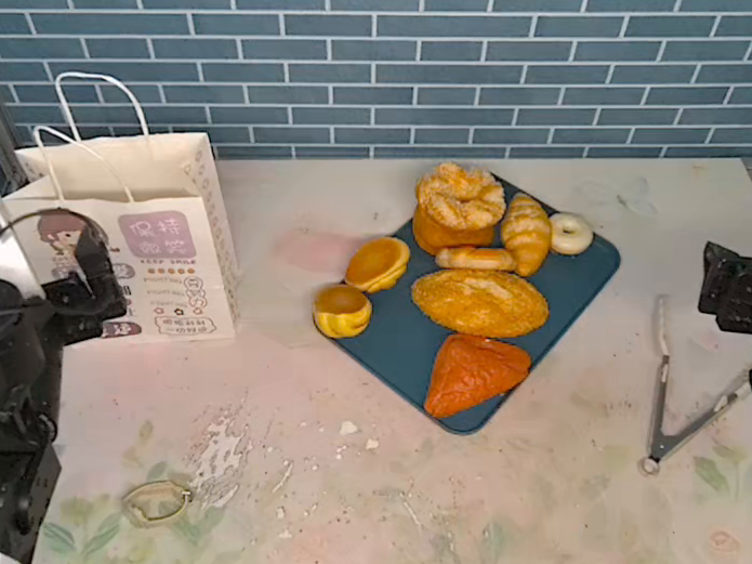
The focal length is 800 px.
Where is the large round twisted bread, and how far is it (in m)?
(448, 193), 1.120 m
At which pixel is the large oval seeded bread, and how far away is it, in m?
(447, 301), 1.019 m
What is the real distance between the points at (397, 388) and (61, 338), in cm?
47.2
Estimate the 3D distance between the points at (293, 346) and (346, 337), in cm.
7.6
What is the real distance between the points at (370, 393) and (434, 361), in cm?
9.0
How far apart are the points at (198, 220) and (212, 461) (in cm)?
29.2
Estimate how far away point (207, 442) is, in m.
0.947
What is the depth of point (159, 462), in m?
0.928
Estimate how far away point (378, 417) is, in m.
0.971
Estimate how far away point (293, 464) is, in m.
0.931
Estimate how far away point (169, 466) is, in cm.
92.9
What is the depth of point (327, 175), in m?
1.233
